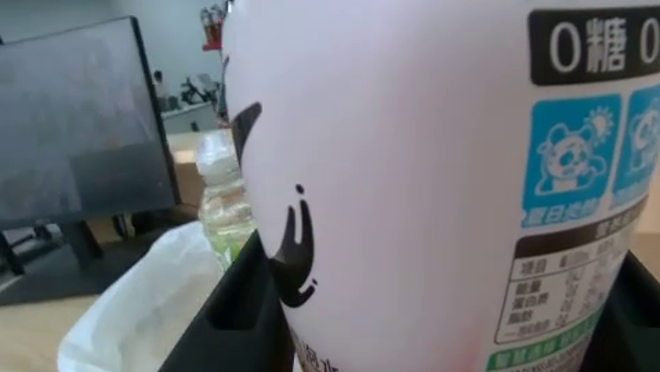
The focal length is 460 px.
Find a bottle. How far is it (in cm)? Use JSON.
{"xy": [423, 184], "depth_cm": 5.6}
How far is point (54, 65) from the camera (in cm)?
67.5
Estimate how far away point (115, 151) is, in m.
0.679
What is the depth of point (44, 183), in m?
0.725
